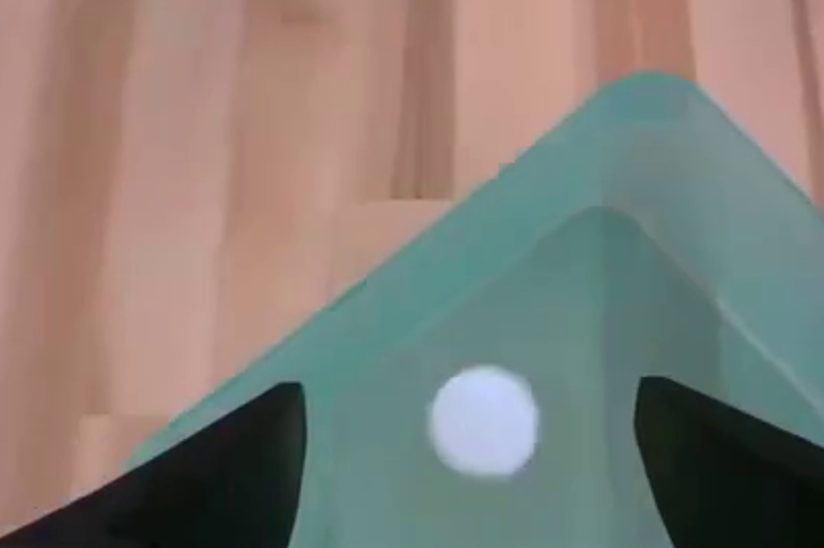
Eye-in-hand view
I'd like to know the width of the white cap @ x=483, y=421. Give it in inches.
About 1.5 in

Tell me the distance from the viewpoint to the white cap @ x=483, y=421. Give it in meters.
About 0.231 m

